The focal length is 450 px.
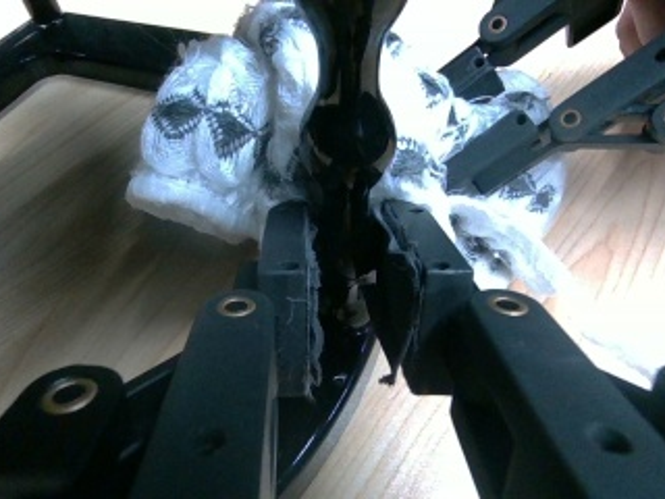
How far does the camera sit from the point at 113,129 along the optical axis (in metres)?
0.199

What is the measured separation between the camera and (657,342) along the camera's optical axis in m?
0.139

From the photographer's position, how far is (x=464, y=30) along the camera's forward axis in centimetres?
23.4

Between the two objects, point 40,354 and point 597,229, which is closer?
point 40,354

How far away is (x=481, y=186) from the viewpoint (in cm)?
13.2

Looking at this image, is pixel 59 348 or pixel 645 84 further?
pixel 59 348

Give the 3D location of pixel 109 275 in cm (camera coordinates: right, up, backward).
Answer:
(-7.8, -0.9, -15.5)

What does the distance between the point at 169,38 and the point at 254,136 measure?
0.150m

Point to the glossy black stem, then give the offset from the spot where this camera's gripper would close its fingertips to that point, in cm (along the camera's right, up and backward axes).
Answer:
(352, 136), offset (-0.2, 2.3, 2.9)

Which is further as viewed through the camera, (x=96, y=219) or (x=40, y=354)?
(x=96, y=219)

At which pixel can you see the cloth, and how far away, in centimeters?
(210, 136), 10.5 centimeters

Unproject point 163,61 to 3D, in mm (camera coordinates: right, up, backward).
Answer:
(-84, 93, -219)

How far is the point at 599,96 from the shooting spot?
0.119 metres

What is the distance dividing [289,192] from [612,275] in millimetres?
114

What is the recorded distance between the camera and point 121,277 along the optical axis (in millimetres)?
154

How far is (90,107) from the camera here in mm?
209

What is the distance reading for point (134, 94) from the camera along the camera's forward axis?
21.5 centimetres

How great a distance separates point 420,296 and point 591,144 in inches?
3.20

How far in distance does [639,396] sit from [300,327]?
5.2 cm
